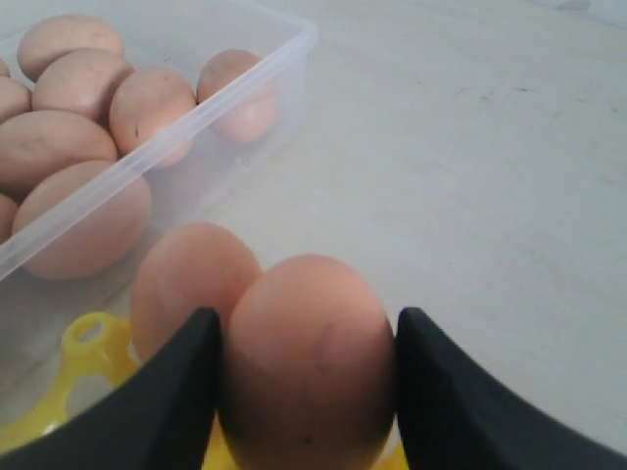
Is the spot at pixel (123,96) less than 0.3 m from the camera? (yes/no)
Yes.
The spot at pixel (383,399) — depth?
Around 0.101 m.
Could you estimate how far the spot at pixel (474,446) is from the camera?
Around 0.070 m.
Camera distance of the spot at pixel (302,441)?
Around 0.094 m.
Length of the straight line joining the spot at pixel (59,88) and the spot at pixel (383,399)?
Around 0.227 m.
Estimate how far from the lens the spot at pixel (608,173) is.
Around 0.263 m.
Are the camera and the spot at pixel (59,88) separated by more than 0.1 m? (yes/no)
Yes.
